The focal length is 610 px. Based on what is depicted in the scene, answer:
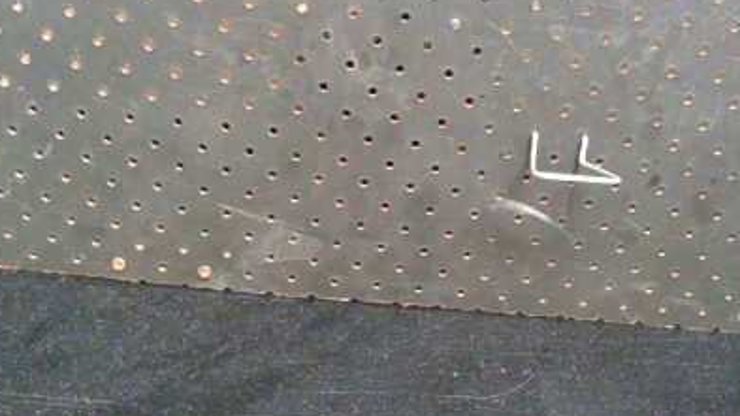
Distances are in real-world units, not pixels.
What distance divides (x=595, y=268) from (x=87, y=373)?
295 millimetres

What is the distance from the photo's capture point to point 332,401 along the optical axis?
0.313 meters

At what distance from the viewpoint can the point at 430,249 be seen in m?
0.367

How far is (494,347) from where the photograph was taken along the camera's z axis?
36.1cm

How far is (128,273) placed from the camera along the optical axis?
0.377 meters

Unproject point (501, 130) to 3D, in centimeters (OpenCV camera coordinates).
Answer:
(7.2, -4.2, 33.5)

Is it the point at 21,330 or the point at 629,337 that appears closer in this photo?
the point at 21,330

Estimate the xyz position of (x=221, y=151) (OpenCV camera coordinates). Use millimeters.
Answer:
(-83, -31, 344)

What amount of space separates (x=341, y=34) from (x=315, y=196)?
0.092 m

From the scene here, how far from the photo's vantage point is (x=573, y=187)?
1.144 ft

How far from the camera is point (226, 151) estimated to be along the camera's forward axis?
0.343m

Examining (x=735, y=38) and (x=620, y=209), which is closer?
(x=735, y=38)

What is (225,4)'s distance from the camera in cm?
31.1

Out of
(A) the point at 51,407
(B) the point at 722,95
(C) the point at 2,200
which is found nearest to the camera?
(A) the point at 51,407

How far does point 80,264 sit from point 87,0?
0.156m

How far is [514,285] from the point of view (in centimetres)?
37.7

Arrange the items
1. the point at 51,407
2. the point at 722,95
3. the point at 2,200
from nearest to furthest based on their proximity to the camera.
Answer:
1. the point at 51,407
2. the point at 722,95
3. the point at 2,200

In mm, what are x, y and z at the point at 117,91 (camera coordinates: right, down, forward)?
(-135, -62, 331)

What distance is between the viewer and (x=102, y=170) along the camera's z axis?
0.350 meters

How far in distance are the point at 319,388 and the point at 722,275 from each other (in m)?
0.257

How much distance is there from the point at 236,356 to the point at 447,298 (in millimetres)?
134
